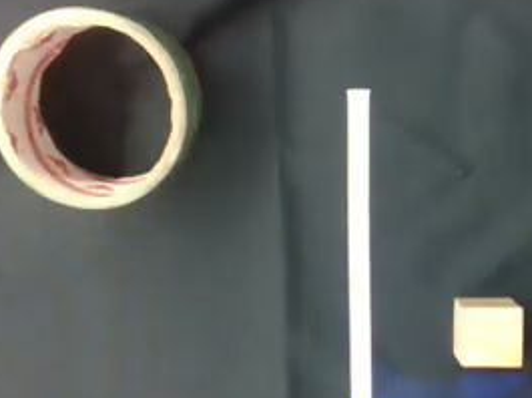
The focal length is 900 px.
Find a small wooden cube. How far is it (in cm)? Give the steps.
Pixel: (484, 318)
Edge pixels: (454, 332), (522, 332)
Size in the image = 522 - 454 = 68 px
Physical size ≈ 3.3 cm
Depth = focal length × physical size / size in the image = 900 × 3.3 / 68 = 43.7 cm
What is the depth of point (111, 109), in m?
0.455
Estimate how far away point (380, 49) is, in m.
0.461
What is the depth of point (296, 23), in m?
0.458
